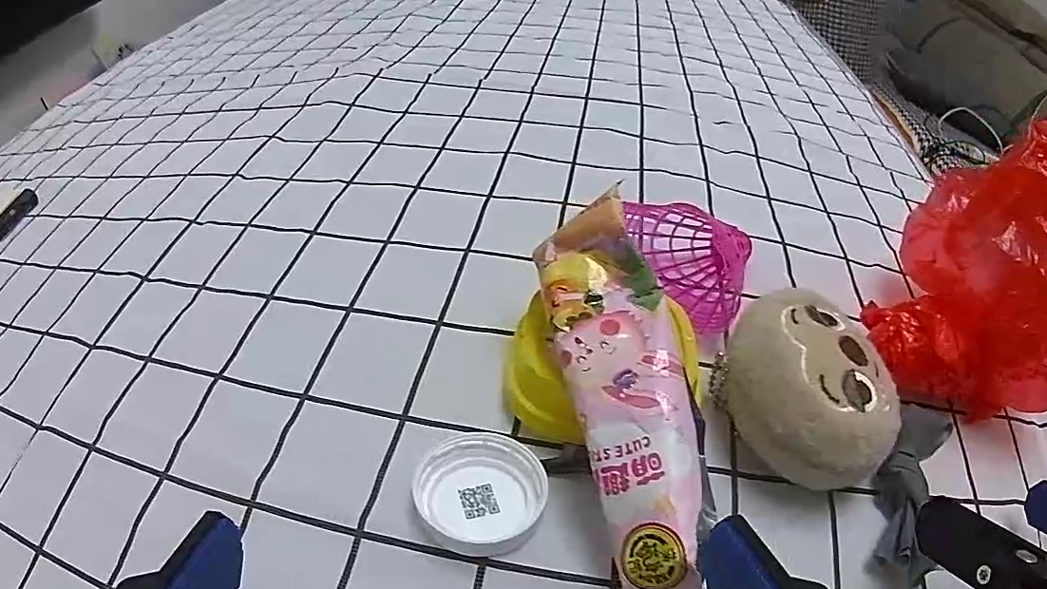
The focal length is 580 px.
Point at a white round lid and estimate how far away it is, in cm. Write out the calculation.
Pixel: (482, 489)
Edges: (422, 462), (536, 520)
Size in the image = sqrt((536 - 422)^2 + (520 - 462)^2) = 128 px
Real size: about 4.0 cm
Depth = focal length * real size / size in the image = 580 * 4.0 / 128 = 18.1 cm
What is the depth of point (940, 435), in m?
0.159
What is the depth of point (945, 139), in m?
1.034
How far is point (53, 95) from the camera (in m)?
1.097
